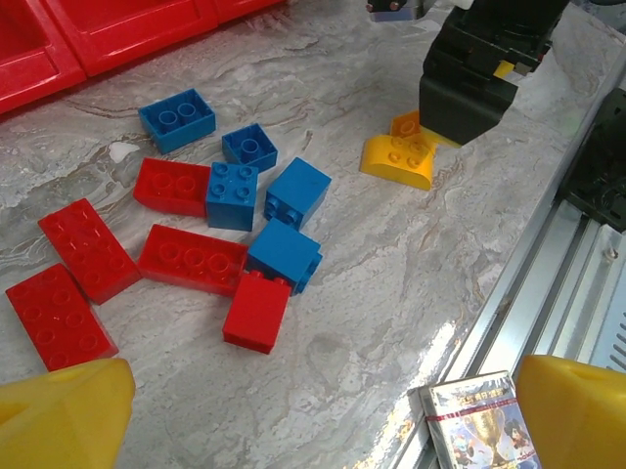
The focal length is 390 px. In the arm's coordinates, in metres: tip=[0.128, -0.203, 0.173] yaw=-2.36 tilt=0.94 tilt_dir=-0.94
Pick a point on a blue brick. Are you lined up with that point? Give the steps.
Blue brick: at (179, 119)
Going straight down, the gripper lands at: (273, 411)
Error right in the image ≈ -0.085 m
Error up in the image ≈ 0.205 m
Image right, in the arm's axes = (cos(yaw), sin(yaw)) = (cos(-2.36), sin(-2.36)) = (-0.710, -0.704)
Image up, in the arm's axes = (-sin(yaw), cos(yaw)) = (0.704, -0.710)
Move = error right × image right + error up × image up = -0.085 × (-0.710, -0.704) + 0.205 × (0.704, -0.710) = (0.205, -0.086) m
New position = tip + move = (0.128, -0.203) + (0.205, -0.086) = (0.333, -0.289) m
Distance to move = √(0.205² + (-0.086)²) = 0.222 m
Lined up (within 0.02 m)? 0.222 ≥ 0.02, so no
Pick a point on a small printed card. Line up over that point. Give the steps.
Small printed card: at (479, 432)
Going straight down, the gripper lands at: (273, 411)
Error right in the image ≈ 0.127 m
Error up in the image ≈ -0.012 m
Image right, in the arm's axes = (cos(yaw), sin(yaw)) = (cos(-2.36), sin(-2.36)) = (-0.710, -0.704)
Image up, in the arm's axes = (-sin(yaw), cos(yaw)) = (0.704, -0.710)
Move = error right × image right + error up × image up = 0.127 × (-0.710, -0.704) + (-0.012) × (0.704, -0.710) = (-0.099, -0.081) m
New position = tip + move = (0.128, -0.203) + (-0.099, -0.081) = (0.029, -0.284) m
Distance to move = √((-0.099)² + (-0.081)²) = 0.128 m
Lined up already (within 0.02 m)? 0.128 ≥ 0.02, so no
